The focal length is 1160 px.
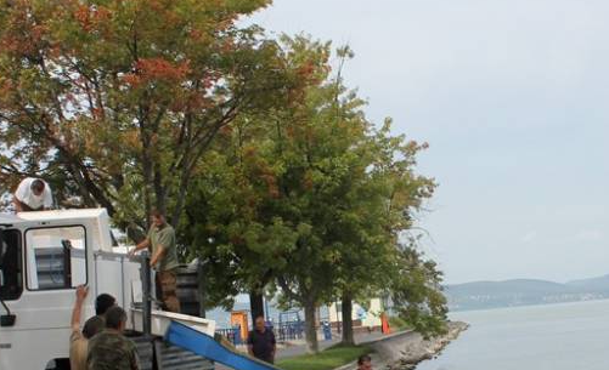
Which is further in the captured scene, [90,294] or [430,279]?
[430,279]

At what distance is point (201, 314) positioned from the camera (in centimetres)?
2008

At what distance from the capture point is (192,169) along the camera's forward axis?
3095 cm

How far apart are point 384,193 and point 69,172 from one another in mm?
15953

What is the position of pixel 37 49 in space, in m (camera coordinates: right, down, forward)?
(-6.01, -3.05, 26.35)

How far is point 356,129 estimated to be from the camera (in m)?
41.9

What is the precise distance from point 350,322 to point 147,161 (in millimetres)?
30531

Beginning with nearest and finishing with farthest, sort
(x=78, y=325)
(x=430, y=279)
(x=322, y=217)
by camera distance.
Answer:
(x=78, y=325)
(x=322, y=217)
(x=430, y=279)

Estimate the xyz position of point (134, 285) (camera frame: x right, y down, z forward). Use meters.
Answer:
(-2.60, 1.54, 17.68)

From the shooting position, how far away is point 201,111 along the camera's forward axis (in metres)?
27.3

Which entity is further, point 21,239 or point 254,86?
point 254,86

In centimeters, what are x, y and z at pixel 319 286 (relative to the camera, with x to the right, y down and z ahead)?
(56, 393, 4439)

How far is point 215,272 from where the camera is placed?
39.2 meters

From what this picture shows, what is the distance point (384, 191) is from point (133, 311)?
2618 cm

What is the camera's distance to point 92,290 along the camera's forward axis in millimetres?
15854

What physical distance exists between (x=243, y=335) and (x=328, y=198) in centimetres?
1971

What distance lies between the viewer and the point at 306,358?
142ft

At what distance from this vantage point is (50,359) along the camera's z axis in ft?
50.1

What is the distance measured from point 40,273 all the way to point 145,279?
202cm

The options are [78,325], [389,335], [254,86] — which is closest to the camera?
[78,325]

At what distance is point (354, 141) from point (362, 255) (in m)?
4.33

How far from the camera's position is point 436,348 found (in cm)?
7762

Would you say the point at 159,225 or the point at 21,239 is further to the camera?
the point at 159,225
